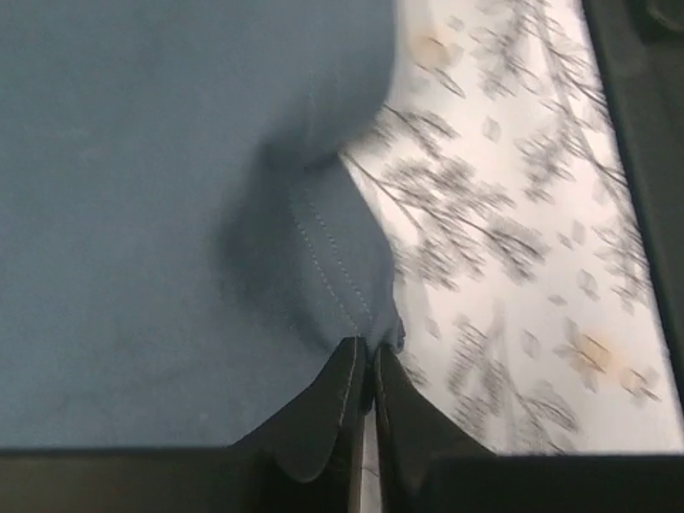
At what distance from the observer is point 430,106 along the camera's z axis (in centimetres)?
15.8

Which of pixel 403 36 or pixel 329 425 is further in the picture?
pixel 403 36

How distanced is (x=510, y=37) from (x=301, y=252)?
85mm

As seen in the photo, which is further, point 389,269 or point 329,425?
point 389,269

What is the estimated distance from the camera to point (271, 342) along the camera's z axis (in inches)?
6.09

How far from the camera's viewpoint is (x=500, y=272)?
6.01 inches

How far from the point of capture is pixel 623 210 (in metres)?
0.153

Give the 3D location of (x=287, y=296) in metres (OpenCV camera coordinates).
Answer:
(-0.015, 0.011, 0.154)

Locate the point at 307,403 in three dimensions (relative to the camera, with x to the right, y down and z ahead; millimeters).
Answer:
(-6, 26, 98)

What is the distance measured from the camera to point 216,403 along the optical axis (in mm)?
154

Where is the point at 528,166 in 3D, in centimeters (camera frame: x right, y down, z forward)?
(5.3, -2.5, 15.5)

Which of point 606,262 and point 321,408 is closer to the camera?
point 321,408

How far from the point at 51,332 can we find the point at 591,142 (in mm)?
160

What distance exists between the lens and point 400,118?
15.8 cm

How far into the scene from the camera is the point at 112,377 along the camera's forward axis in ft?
0.511

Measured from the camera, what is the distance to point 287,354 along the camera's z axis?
0.506 ft

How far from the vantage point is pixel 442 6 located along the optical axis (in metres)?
0.160

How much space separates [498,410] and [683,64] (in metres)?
0.112

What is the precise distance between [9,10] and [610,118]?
0.569 feet

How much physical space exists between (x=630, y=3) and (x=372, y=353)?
0.124 m

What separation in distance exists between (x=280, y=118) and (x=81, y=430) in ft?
0.337
